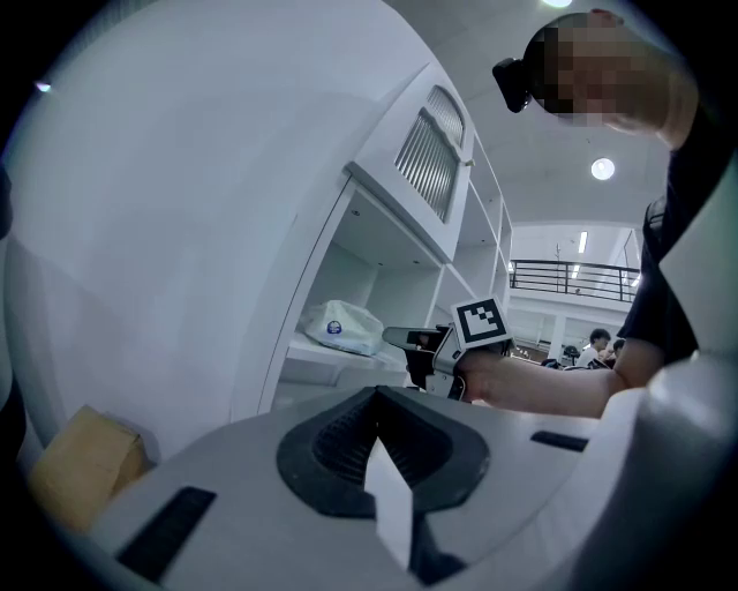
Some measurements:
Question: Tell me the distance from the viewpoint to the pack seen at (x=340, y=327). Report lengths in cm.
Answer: 26.5 cm.

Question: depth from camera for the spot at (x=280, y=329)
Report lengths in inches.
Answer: 7.5 in.

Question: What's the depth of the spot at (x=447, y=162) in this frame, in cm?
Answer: 34.7 cm.

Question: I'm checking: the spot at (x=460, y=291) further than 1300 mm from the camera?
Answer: No.

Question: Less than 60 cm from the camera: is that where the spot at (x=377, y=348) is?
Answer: Yes.

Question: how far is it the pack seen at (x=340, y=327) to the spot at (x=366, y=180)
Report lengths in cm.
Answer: 22.2 cm.

